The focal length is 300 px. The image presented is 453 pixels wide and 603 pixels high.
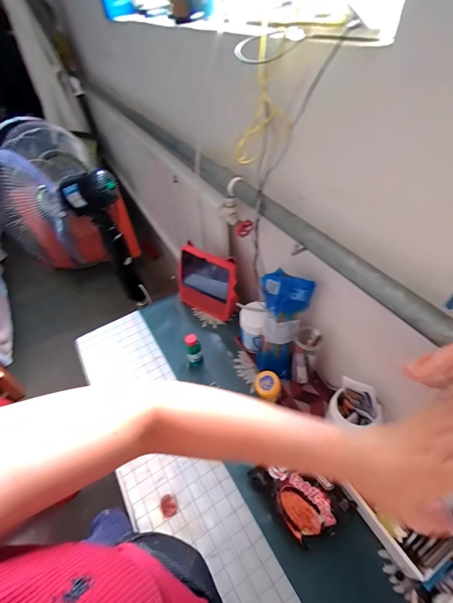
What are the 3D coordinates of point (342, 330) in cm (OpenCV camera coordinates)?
(26.0, 6.6, 67.5)

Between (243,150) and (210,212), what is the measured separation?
0.349 meters

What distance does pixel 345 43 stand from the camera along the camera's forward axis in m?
0.407

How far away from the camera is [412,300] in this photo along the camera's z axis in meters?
0.417

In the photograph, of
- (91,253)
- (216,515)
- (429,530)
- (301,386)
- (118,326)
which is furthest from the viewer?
(91,253)

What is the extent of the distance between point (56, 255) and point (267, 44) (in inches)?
42.26

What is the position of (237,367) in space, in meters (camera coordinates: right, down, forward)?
(0.032, 0.192, 0.876)

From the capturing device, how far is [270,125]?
595mm

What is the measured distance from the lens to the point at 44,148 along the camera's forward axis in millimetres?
942

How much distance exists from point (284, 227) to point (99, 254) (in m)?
0.914

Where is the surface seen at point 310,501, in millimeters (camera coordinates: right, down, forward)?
(168, 401, 602)

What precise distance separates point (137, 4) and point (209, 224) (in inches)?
45.71

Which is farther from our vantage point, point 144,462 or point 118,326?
point 118,326

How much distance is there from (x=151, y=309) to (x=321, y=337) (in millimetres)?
617

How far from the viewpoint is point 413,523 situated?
0.524 m

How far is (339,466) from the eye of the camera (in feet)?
0.958

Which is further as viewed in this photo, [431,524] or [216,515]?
[216,515]

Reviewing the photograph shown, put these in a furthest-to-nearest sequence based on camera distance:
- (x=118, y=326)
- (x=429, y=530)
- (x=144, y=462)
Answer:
(x=118, y=326)
(x=144, y=462)
(x=429, y=530)

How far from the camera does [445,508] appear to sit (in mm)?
507

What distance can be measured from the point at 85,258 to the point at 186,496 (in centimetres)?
100.1

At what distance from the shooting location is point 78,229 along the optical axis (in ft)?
3.669

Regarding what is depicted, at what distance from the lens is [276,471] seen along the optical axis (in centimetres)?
64.3

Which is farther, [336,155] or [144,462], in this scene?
[144,462]
